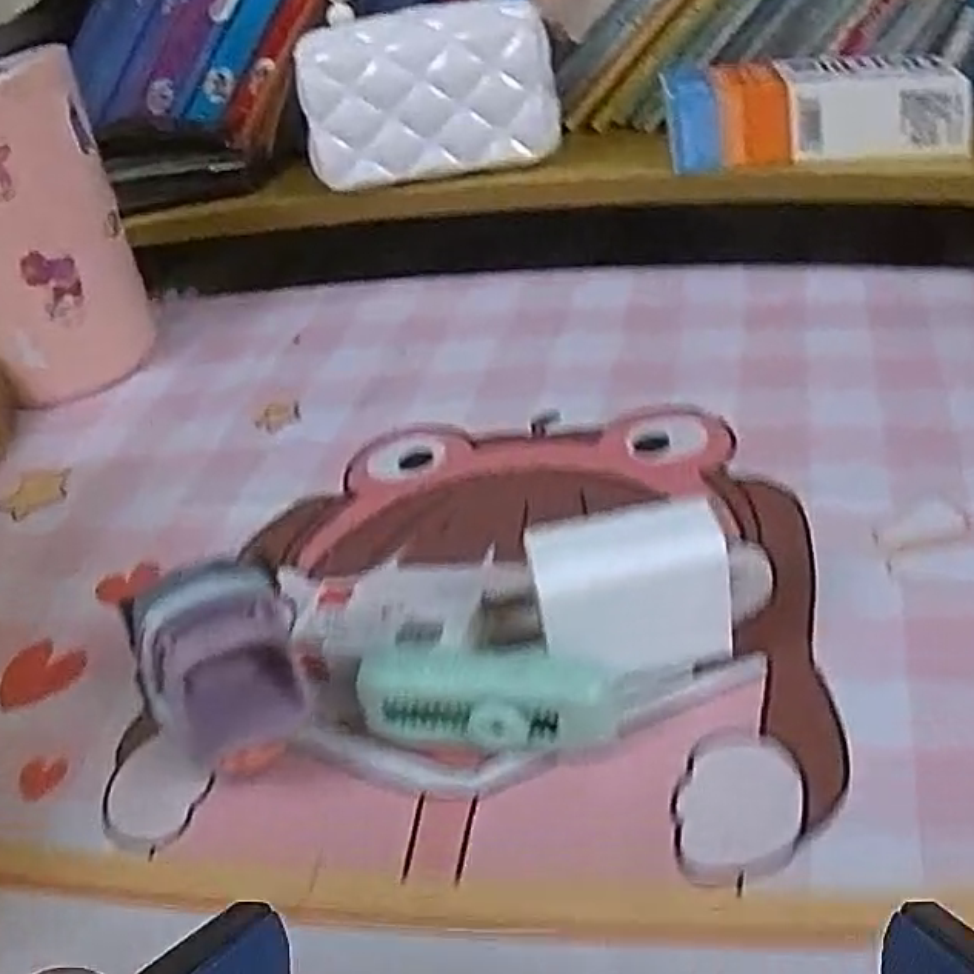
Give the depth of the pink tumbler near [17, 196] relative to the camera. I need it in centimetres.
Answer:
About 42.7 centimetres.
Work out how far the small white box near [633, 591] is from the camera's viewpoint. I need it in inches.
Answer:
About 11.3 inches.
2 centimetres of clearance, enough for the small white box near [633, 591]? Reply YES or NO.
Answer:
NO.
